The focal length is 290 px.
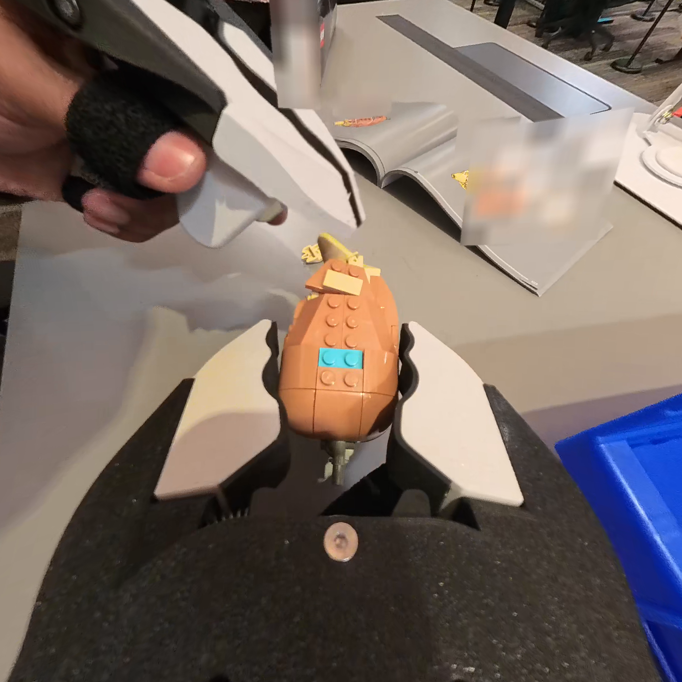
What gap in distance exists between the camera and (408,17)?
55.0 centimetres

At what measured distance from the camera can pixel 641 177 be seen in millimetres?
304

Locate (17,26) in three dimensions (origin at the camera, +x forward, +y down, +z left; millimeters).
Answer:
(83, -91, 94)

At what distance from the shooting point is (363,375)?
0.335ft

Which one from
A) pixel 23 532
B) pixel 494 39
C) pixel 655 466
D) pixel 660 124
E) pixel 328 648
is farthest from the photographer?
pixel 494 39

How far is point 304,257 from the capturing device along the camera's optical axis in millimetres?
238

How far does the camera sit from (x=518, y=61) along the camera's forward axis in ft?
1.499

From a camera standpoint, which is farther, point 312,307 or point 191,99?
point 312,307

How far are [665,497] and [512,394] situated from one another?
8.9 centimetres

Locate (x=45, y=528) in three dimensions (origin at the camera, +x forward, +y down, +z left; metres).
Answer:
(0.147, 0.096, 0.151)

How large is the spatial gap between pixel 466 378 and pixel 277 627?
7.8cm

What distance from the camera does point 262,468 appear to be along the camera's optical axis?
2.70 inches

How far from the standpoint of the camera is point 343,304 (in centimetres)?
11.5

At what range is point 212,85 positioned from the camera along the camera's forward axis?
0.080 meters

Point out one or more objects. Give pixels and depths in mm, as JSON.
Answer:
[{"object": "blue bin", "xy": [628, 499], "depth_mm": 114}, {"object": "table", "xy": [480, 324], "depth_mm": 214}]

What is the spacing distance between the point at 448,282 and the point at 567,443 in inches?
5.45

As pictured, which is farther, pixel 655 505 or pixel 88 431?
pixel 88 431

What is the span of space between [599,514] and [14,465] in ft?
0.981
